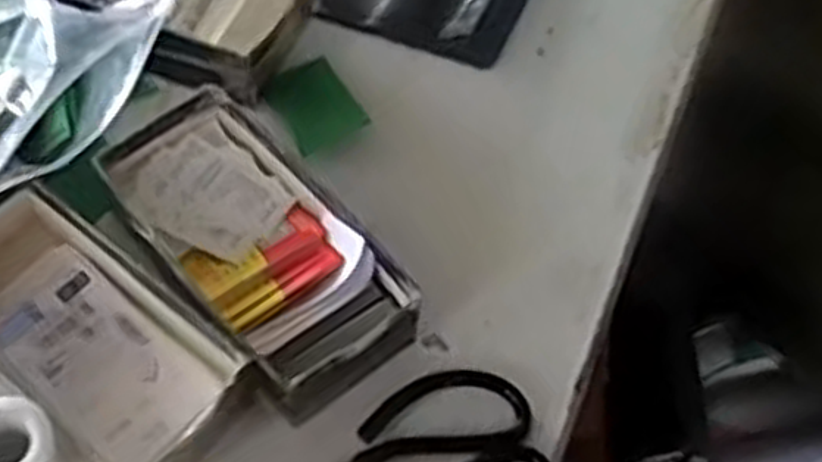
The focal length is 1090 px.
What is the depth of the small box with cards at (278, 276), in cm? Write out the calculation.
Edge pixels: (154, 119), (370, 375)
Actual size ≈ 21.7 cm
Size in the image = √((370 − 154)² + (375 − 119)²) = 335 px
Distance from the camera = focal length × actual size ÷ size in the image = 1090 × 21.7 ÷ 335 = 70.6 cm
